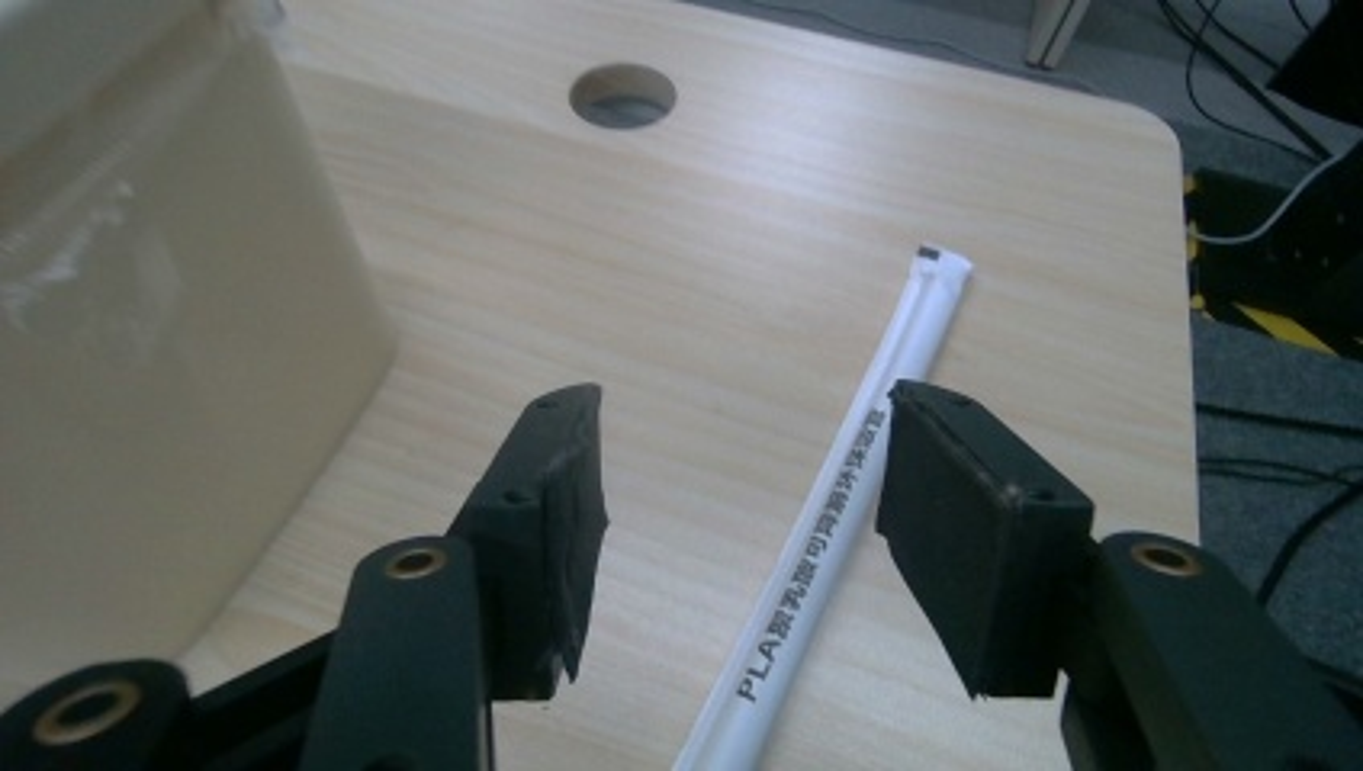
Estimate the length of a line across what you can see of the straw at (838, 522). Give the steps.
True span ~ 1.8 cm
Endpoints: (806, 507), (861, 533)
Apparent span = sqrt((861 - 806)**2 + (533 - 507)**2) = 61 px
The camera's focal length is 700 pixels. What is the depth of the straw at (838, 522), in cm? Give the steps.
Distance from the camera = focal length * true span / apparent span = 700 * 1.8 / 61 = 20.7 cm
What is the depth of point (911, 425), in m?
0.088
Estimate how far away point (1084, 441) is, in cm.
23.6
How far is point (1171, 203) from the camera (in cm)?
29.8
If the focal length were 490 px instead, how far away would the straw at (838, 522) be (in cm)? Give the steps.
Distance from the camera = focal length * true span / apparent span = 490 * 1.8 / 61 = 14.5 cm
